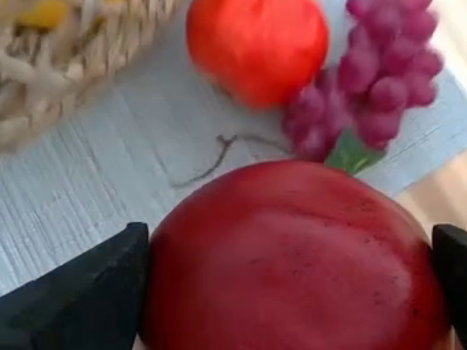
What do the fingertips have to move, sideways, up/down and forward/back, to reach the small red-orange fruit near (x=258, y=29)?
left 0.9 cm, then up 4.3 cm, then forward 11.8 cm

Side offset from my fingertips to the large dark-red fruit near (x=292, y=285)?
left 0.3 cm

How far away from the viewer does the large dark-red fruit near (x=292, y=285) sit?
8.7 cm

